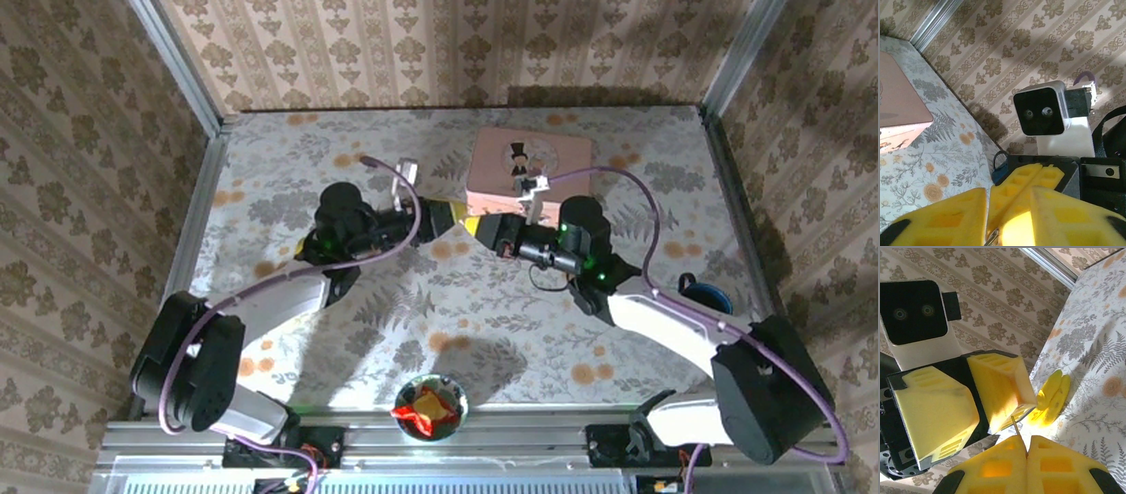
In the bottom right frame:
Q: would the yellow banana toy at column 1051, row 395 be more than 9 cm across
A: Nope
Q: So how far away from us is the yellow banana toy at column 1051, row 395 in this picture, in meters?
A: Roughly 0.444 m
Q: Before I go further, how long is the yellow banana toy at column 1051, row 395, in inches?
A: Roughly 5.3 in
